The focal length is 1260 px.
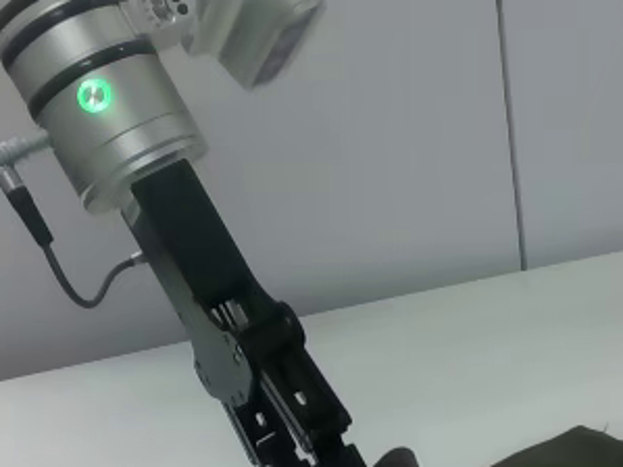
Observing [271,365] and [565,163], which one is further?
[565,163]

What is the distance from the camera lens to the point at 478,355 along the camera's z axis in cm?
70.8

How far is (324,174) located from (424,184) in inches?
2.72

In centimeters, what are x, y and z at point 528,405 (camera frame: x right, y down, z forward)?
(10.8, 8.6, 62.7)

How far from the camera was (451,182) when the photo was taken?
2.801ft

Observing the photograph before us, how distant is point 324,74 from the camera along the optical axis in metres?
0.823

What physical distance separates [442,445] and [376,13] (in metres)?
0.329

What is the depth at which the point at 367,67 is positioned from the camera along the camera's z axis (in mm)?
826

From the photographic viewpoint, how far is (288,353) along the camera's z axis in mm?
486

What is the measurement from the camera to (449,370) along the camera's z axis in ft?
2.273

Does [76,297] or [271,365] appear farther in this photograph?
[76,297]

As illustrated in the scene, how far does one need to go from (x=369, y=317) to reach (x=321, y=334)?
0.120ft

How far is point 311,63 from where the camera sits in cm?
82.0

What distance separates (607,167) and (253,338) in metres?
0.456

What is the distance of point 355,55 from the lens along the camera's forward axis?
0.823m

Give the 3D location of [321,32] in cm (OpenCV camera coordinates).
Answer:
(0.7, -12.9, 81.6)

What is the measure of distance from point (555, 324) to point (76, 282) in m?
0.311

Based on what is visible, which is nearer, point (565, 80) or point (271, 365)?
point (271, 365)

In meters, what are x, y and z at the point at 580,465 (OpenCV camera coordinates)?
(0.117, 0.101, 0.547)

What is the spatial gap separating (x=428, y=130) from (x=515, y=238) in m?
0.100

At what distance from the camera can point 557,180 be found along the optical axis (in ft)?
2.839
